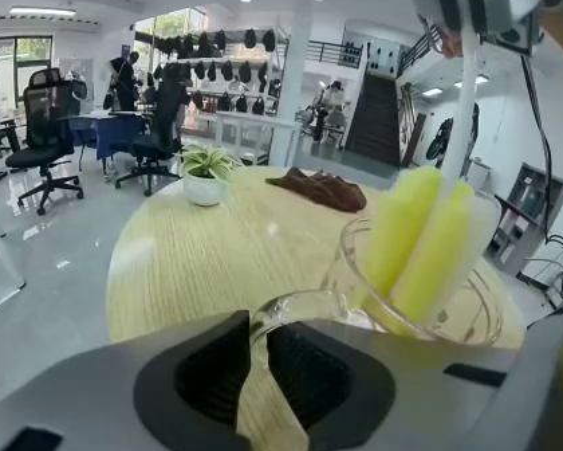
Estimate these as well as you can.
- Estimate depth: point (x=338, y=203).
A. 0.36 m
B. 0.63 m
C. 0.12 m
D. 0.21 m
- A
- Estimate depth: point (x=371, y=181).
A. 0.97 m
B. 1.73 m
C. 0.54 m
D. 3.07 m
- D
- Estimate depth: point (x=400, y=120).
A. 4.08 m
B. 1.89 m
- A
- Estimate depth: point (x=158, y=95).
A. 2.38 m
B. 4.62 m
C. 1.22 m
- C
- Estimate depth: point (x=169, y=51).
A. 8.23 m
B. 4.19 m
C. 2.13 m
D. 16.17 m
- C
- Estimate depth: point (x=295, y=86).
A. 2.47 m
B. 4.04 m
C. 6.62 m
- A
